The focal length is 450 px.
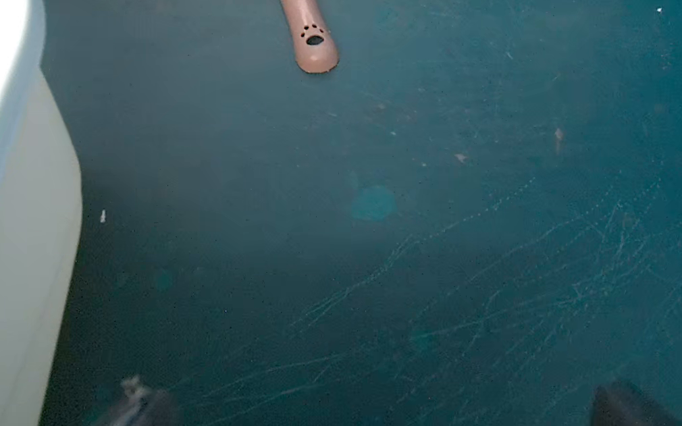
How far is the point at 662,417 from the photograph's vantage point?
0.078 metres

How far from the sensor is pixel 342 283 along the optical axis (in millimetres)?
183

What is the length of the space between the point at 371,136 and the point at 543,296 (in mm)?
100

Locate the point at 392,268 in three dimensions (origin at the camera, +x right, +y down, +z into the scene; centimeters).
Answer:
(2.2, 2.0, 18.7)

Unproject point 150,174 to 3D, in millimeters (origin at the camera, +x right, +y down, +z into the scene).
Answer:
(-83, -17, 204)

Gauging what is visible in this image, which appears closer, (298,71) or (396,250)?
(396,250)

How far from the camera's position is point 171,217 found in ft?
0.637

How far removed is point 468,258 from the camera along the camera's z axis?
189 mm

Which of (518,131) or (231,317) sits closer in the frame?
(231,317)

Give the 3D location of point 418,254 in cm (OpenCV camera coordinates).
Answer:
(3.3, 1.5, 18.9)

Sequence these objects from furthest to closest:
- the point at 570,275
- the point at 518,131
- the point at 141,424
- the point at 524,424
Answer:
the point at 518,131 → the point at 570,275 → the point at 524,424 → the point at 141,424

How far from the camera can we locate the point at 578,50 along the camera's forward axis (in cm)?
24.8

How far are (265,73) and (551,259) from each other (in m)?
0.161

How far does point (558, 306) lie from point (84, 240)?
190 millimetres

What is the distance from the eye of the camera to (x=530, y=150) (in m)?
0.214

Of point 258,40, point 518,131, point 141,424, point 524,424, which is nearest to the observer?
point 141,424

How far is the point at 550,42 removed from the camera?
9.83 inches

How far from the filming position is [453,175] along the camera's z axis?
207mm

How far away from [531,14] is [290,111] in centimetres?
15.9

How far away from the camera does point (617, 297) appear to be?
18.2 cm

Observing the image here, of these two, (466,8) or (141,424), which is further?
(466,8)

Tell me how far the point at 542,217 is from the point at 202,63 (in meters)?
0.182

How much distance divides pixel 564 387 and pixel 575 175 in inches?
3.60
